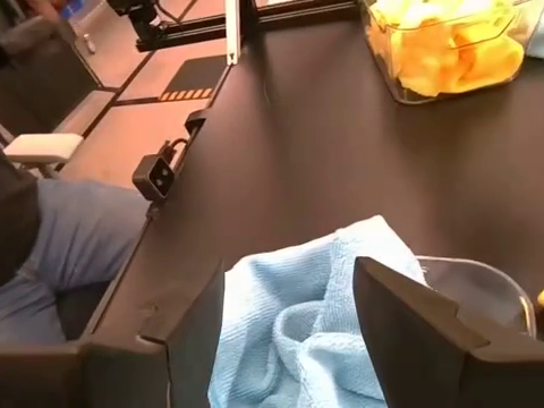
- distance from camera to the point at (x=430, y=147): 42.4 cm
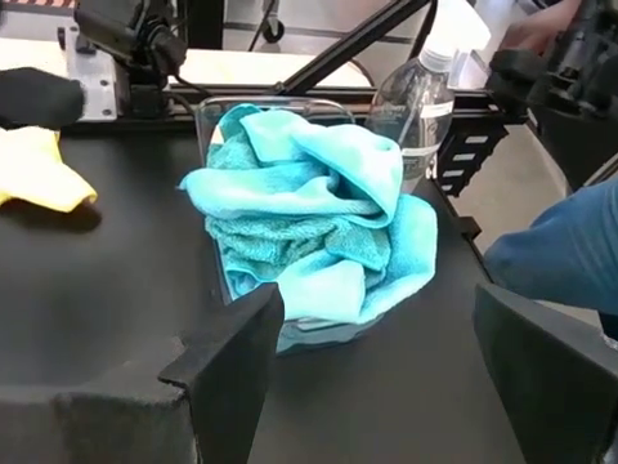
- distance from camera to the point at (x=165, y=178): 49.0 cm
